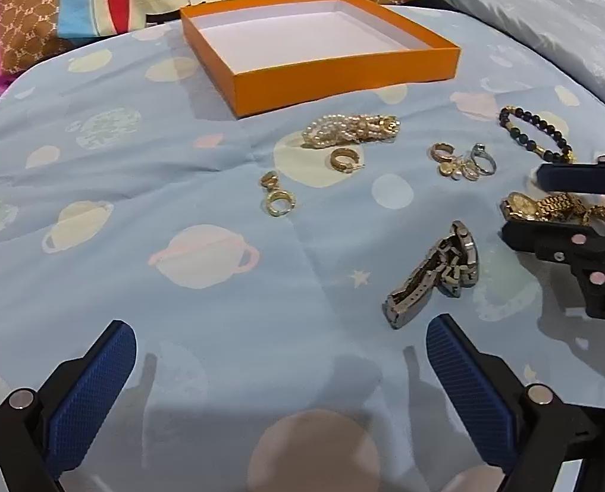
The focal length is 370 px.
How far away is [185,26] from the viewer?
1.014ft

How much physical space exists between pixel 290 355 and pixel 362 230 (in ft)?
0.24

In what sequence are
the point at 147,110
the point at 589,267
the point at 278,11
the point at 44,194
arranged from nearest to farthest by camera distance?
the point at 589,267 → the point at 44,194 → the point at 147,110 → the point at 278,11

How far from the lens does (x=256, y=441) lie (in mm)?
119

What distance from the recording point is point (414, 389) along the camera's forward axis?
0.432ft

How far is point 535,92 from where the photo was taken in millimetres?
286

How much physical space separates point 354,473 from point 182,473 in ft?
0.20

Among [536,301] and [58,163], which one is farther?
[58,163]

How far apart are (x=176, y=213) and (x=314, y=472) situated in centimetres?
13.9

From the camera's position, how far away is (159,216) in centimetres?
18.0

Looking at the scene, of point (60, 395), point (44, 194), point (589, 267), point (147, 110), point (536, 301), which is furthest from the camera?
point (147, 110)

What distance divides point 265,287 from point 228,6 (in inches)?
13.31

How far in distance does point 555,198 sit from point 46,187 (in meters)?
0.32

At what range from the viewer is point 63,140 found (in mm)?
220

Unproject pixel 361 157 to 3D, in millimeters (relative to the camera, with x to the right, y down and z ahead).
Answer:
(36, -52, 213)

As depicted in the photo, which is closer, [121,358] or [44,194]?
[121,358]

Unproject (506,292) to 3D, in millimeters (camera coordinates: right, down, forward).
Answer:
(99, 24, 157)

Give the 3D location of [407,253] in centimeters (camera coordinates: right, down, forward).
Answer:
(5.1, 0.4, 17.1)

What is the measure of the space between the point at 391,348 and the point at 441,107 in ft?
0.64

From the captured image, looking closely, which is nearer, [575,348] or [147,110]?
[575,348]

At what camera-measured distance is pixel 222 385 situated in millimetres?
131

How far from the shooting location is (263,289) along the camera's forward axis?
15.8 cm

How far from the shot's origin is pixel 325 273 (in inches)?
6.45
